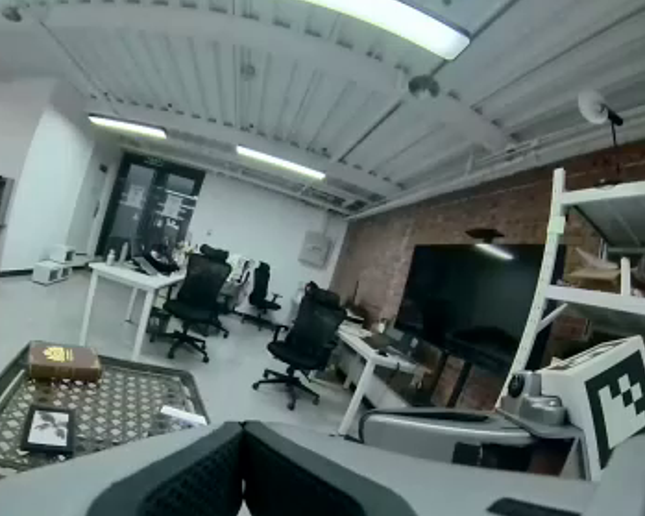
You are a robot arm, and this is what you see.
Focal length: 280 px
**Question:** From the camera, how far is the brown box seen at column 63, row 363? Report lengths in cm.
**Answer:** About 52.3 cm.

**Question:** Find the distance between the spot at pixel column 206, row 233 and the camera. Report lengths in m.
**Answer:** The camera is 4.590 m from the spot at pixel column 206, row 233.

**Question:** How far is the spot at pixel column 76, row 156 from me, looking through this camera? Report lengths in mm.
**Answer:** About 3095 mm from the camera.

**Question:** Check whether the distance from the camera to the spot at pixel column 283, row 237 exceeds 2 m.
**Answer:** Yes.

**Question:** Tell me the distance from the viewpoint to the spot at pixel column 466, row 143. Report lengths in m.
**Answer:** It's 2.653 m away.

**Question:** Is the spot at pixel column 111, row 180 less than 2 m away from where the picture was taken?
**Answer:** No.

